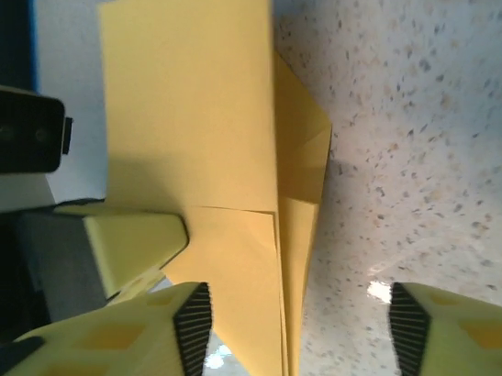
Operator: distance from fingertips to the plane at pixel (193, 99)? Report lengths in millimetres. Return JSON.
Robot: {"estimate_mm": 101}
